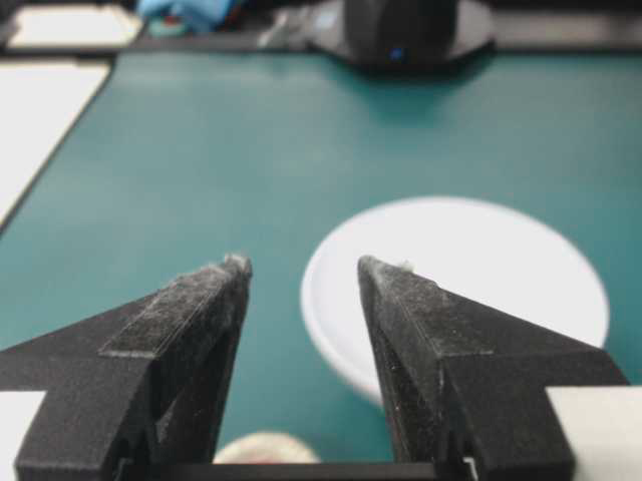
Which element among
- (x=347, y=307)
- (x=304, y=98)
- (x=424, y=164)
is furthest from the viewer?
(x=304, y=98)

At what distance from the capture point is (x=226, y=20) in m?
0.795

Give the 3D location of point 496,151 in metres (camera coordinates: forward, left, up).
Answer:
(0.563, -0.155, 0.085)

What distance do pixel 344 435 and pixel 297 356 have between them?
63mm

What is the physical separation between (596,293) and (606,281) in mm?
114

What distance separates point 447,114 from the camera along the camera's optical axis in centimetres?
61.4

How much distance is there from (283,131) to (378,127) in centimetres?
8.8

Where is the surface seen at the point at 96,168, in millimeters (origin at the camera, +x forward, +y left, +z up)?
(566, 191, 70)

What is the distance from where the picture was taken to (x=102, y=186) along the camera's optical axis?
545 millimetres

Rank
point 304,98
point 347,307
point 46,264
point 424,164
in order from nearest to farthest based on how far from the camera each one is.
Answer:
point 347,307 < point 46,264 < point 424,164 < point 304,98

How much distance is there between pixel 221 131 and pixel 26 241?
0.200 metres

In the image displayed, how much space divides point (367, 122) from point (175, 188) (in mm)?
191

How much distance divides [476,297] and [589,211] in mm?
151

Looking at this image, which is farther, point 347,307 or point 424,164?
point 424,164

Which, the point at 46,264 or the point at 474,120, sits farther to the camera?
the point at 474,120

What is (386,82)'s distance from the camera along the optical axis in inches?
26.27

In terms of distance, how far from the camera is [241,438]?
352 millimetres

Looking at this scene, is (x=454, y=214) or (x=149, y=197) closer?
(x=454, y=214)

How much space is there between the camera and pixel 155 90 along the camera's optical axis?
0.674 meters

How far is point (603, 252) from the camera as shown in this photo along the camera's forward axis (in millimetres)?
459

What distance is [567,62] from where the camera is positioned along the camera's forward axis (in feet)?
2.255

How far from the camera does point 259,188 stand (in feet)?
1.748

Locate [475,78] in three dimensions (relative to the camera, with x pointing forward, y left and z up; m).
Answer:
(0.667, -0.163, 0.175)
